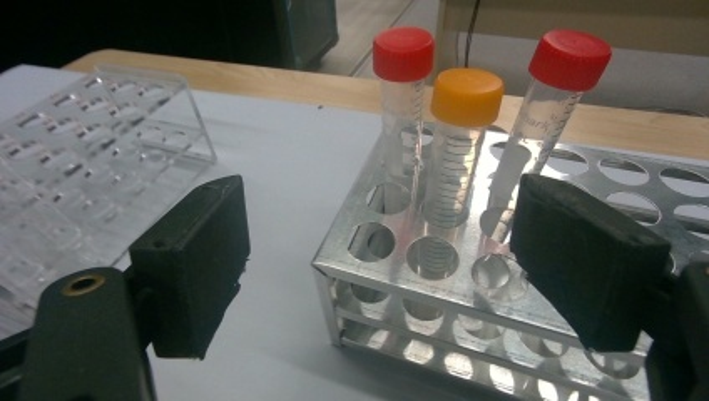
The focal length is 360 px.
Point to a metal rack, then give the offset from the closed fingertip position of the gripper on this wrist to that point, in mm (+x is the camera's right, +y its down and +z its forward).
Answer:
[377,251], offset (0, 11, 26)

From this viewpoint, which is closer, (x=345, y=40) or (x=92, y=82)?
(x=92, y=82)

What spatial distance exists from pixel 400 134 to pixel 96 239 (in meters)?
0.195

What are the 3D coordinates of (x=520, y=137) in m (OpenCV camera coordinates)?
(0.061, -0.023, 0.133)

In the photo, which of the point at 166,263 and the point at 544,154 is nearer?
the point at 166,263

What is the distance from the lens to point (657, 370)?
62 millimetres

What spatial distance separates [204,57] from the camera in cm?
131.2

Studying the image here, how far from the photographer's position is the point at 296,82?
0.425 metres

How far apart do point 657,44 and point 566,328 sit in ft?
4.862

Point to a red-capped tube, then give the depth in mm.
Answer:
(403, 57), 118 mm

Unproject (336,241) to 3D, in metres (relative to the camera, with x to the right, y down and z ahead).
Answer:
(-0.006, 0.015, 0.139)

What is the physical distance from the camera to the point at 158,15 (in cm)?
122.4

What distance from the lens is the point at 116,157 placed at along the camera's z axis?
23.5 centimetres

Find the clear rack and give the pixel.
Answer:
[82,157]

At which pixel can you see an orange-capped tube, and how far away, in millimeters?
(464,101), 106 millimeters

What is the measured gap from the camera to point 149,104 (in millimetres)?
225

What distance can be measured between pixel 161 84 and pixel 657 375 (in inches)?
10.89

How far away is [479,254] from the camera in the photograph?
5.13 inches

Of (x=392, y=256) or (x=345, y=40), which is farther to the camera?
(x=345, y=40)

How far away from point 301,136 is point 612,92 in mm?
1838

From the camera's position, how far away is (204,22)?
4.007 feet
